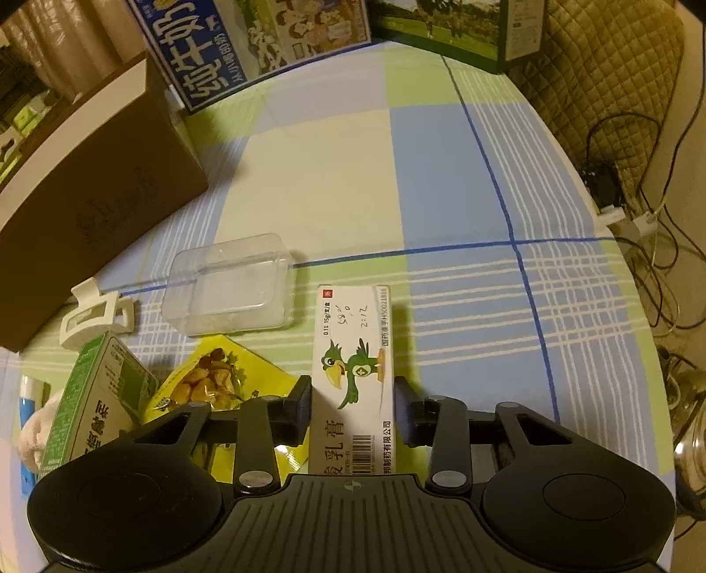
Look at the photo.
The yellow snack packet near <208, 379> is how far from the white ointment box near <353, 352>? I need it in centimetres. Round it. 10 cm.
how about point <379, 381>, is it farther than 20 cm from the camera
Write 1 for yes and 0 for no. 0
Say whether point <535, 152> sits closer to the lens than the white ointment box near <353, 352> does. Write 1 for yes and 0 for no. 0
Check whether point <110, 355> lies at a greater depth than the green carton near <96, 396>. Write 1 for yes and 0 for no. 1
